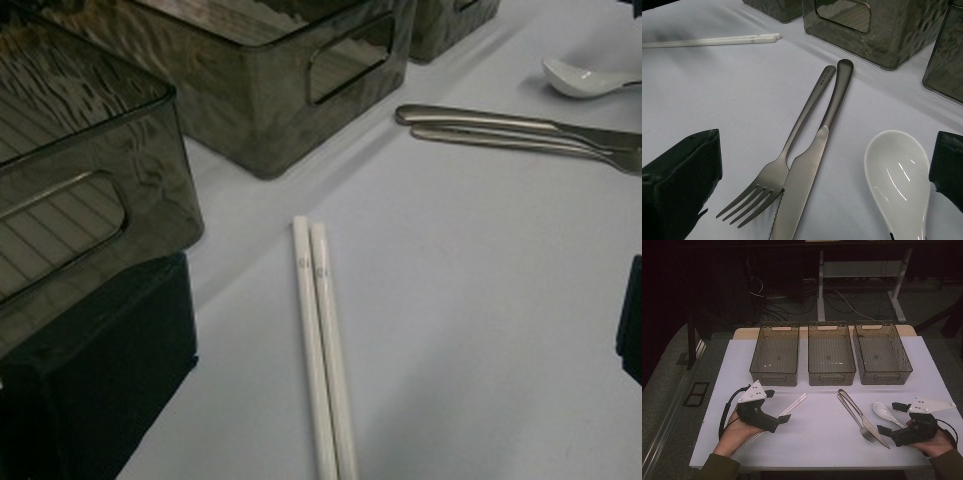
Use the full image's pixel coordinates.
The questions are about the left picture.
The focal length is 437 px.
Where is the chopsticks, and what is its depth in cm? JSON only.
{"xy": [319, 340], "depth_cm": 18.6}
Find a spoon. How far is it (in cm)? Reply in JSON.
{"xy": [592, 83], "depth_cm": 32.7}
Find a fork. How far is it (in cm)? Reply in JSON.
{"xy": [592, 151], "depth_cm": 28.7}
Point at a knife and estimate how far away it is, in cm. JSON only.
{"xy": [533, 125], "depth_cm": 29.5}
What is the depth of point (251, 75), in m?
0.20
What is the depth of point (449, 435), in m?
0.17
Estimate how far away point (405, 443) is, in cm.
16.3
